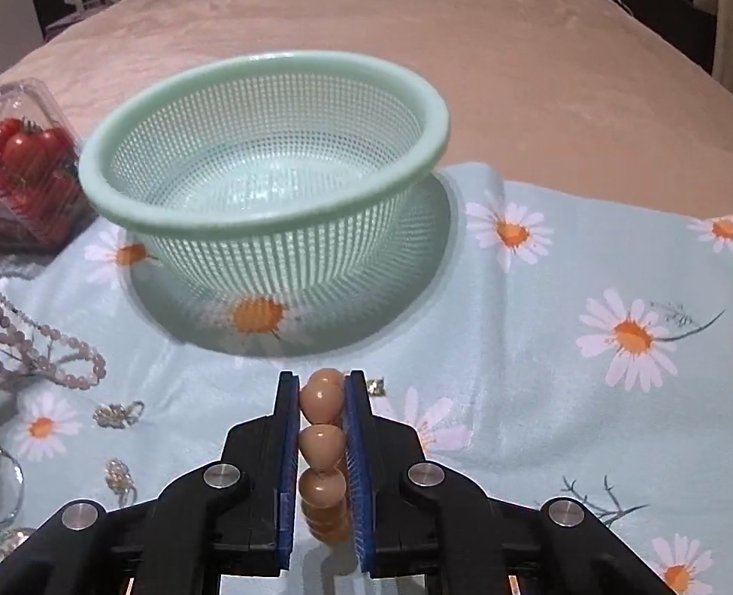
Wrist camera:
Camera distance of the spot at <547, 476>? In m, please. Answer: About 0.176 meters
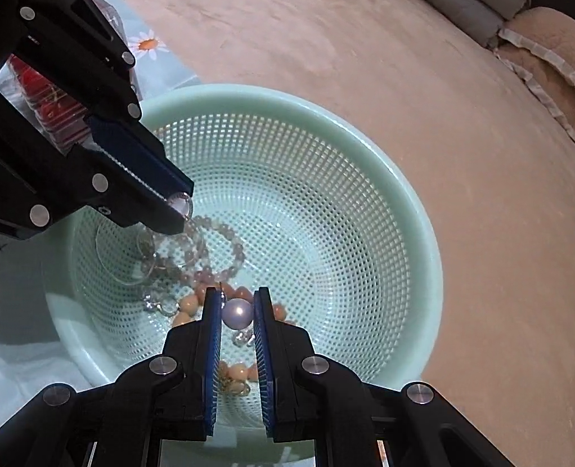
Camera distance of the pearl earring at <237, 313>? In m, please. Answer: About 0.117 meters
